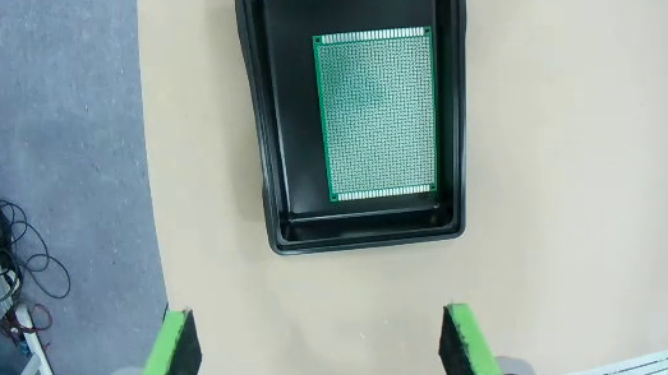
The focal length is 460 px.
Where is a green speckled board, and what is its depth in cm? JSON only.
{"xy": [374, 73], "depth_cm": 30.2}
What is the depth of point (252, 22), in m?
0.261
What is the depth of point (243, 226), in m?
0.344
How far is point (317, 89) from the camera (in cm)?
30.7
